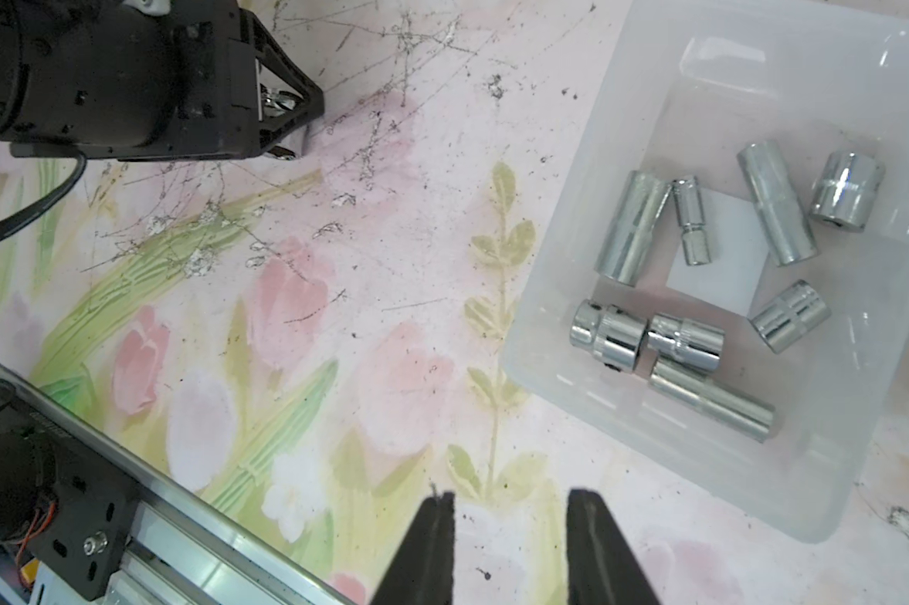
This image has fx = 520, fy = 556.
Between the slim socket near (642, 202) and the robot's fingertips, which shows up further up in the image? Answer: The slim socket near (642, 202)
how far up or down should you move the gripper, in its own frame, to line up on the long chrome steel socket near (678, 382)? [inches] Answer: Down by 2.5 inches
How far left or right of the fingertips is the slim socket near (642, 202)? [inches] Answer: Right by 2.4 inches
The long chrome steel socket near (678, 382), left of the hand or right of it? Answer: Right
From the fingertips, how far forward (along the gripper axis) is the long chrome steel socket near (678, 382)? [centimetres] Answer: About 10.4 centimetres
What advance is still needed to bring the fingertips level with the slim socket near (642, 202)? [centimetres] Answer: About 14.9 centimetres
